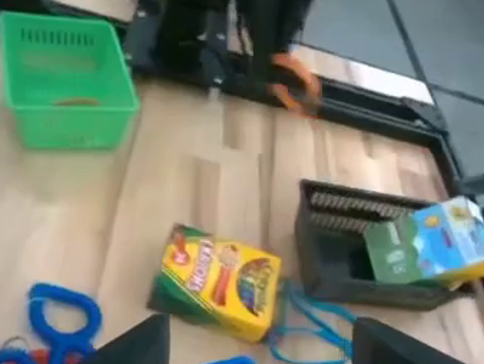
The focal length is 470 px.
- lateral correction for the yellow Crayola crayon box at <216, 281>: left
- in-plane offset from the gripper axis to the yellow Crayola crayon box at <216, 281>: left 0.7 in and down 3.7 in
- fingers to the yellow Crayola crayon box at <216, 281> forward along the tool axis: 9.5 in
